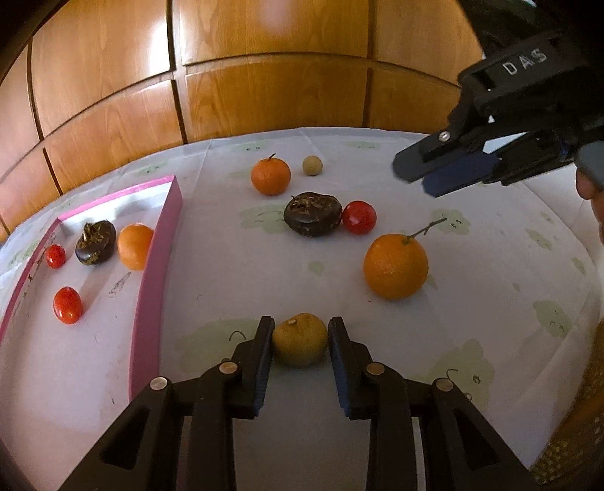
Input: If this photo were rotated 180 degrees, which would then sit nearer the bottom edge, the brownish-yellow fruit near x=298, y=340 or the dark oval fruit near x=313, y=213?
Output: the dark oval fruit
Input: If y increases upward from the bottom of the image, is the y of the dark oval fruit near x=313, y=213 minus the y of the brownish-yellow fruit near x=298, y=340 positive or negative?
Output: positive
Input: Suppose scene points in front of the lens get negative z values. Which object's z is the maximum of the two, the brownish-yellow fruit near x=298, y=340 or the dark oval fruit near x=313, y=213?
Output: the brownish-yellow fruit
